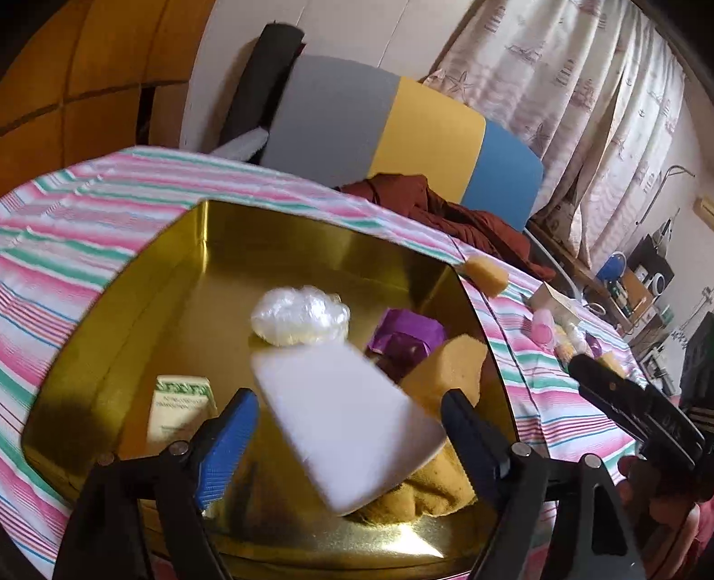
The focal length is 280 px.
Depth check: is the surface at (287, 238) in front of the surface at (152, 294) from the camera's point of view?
no
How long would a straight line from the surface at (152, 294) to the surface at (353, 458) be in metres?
roughly 0.197 m
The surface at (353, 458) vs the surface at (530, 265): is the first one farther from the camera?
no
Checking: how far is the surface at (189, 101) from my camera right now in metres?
roughly 0.892 m
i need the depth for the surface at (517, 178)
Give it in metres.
roughly 0.985 m
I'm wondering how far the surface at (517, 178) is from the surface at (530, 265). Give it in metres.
roughly 0.529 m
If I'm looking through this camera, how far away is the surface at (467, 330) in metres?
roughly 0.228 m
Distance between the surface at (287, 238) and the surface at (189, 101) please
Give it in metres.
roughly 1.243 m
